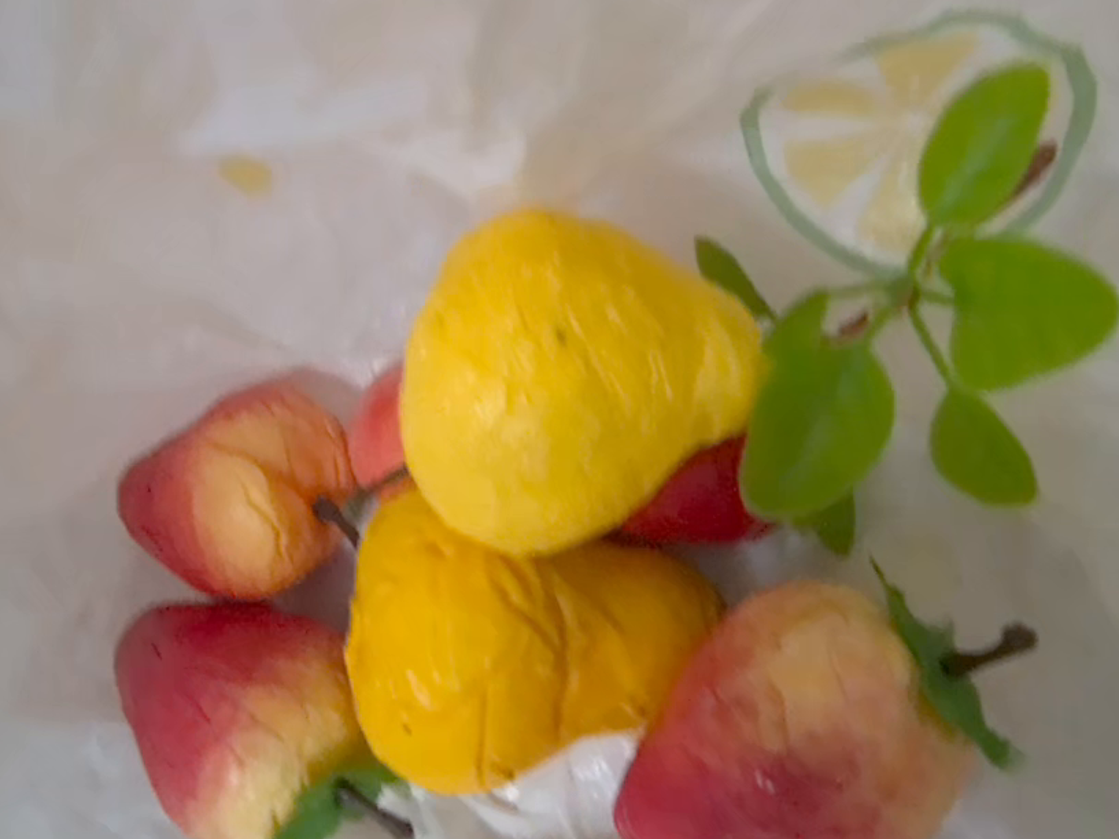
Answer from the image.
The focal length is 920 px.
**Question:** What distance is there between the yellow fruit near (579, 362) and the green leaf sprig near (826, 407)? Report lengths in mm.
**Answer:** 48

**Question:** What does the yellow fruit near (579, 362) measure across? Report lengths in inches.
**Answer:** 2.0

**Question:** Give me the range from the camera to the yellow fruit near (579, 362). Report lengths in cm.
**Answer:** 14.9

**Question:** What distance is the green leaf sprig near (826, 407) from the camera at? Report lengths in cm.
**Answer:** 16.6

